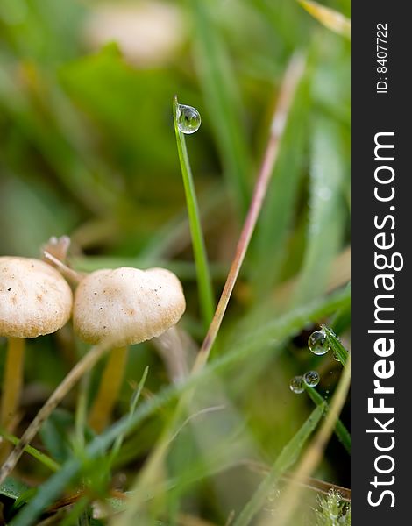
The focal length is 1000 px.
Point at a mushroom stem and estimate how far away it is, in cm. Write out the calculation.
Location: (108, 389)
Edge pixels: (95, 430), (122, 347)
Size in pixels = sqrt((122 - 95)^2 + (430 - 347)^2) = 87 px
Physical size ≈ 1.4 cm
Distance from the camera = focal length * physical size / size in pixels = 1000 * 1.4 / 87 = 16.1 cm
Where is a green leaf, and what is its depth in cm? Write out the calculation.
Location: (195, 226)
Edge pixels: (174, 96), (208, 326)
Size in pixels = sqrt((208 - 174)^2 + (326 - 96)^2) = 232 px
Physical size ≈ 3.5 cm
Distance from the camera = focal length * physical size / size in pixels = 1000 * 3.5 / 232 = 15.1 cm
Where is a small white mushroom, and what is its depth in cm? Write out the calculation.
Location: (124, 320)
Edge pixels: (90, 425), (143, 271)
Size in pixels = sqrt((143 - 90)^2 + (425 - 271)^2) = 163 px
Physical size ≈ 2.2 cm
Distance from the camera = focal length * physical size / size in pixels = 1000 * 2.2 / 163 = 13.5 cm
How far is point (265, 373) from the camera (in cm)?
16.2
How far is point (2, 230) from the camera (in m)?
0.190
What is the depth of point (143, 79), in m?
0.199
